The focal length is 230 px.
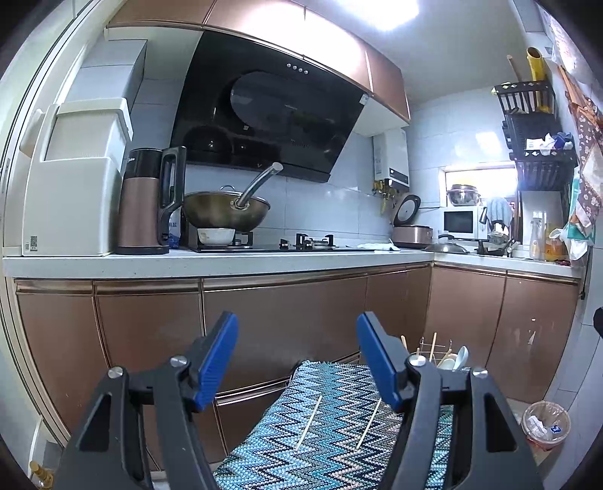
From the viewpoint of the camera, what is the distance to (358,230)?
1.589m

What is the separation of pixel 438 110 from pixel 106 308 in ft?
7.871

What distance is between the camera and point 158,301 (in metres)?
0.429

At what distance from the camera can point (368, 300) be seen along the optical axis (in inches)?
32.35

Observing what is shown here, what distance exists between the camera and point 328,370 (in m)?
0.622

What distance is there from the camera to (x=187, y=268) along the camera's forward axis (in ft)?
1.524

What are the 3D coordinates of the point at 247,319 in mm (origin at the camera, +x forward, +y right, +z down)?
(560, -128, 167)

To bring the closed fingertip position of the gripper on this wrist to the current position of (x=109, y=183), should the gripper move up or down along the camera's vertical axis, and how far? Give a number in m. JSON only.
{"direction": "up", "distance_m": 0.194}

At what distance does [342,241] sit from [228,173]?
83.8cm

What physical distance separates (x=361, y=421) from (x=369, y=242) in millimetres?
1398

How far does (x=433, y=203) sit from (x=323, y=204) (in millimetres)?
990

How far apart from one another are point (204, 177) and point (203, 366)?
108.4 cm

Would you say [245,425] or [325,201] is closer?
[245,425]

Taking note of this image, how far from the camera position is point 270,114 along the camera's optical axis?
81.4 cm

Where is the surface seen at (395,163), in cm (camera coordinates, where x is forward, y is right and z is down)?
(157.6, 74.8, -70.0)

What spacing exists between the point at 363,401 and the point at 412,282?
712mm

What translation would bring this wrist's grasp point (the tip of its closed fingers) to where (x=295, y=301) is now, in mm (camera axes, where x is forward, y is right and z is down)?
(506, -9, 98)

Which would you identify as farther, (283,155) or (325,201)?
(325,201)

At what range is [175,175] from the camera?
1.503 feet

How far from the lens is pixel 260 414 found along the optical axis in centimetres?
58.7

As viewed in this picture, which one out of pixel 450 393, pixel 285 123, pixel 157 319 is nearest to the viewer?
pixel 450 393

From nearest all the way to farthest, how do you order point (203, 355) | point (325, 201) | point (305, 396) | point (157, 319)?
point (203, 355)
point (157, 319)
point (305, 396)
point (325, 201)

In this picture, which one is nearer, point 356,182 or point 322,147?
point 322,147

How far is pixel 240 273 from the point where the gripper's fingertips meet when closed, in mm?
429

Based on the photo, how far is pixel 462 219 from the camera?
1.388 metres

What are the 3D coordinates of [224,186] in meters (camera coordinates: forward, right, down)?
(1.043, -0.357, -0.323)

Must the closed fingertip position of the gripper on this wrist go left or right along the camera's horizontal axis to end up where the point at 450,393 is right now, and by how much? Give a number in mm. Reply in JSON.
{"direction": "right", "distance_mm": 61}
